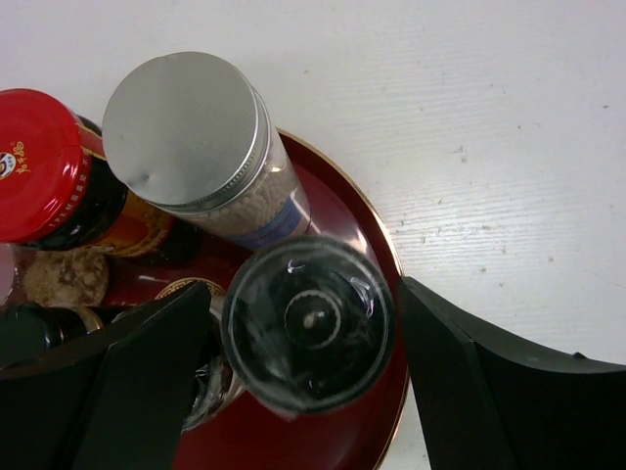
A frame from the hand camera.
How far should you strafe to line up with the red tray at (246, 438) in centimetres? Digits only. Count right as positive.
-4.1
Determine the left-right offset of the silver cap at (186, 126) from the fingertips. Answer in centimetres. Digits only. Count right as positive.
-3.9
To center the gripper on the red cap at (44, 161), go left or right?
left
Please estimate how far the silver cap at (186, 126) lies ahead of the gripper tips along its pointing axis. Answer in centimetres. Digits only.
3.2
